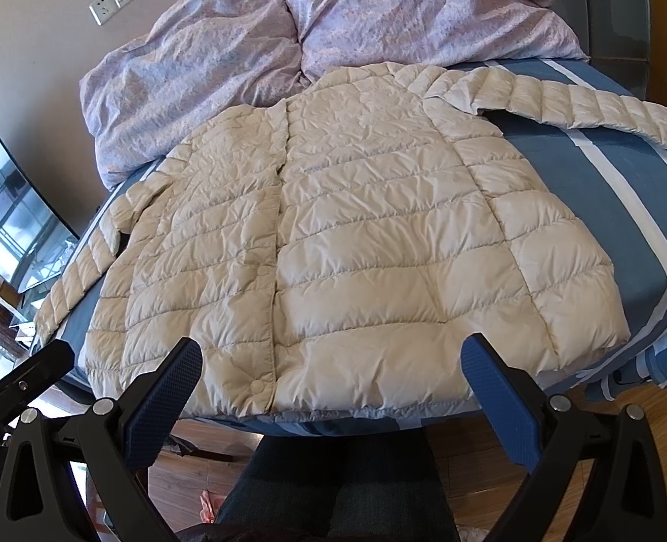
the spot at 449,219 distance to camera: 23 cm
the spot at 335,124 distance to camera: 39 cm
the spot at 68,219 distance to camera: 96 cm
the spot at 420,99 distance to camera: 37 cm
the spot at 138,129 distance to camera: 59 cm
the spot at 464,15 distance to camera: 37 cm
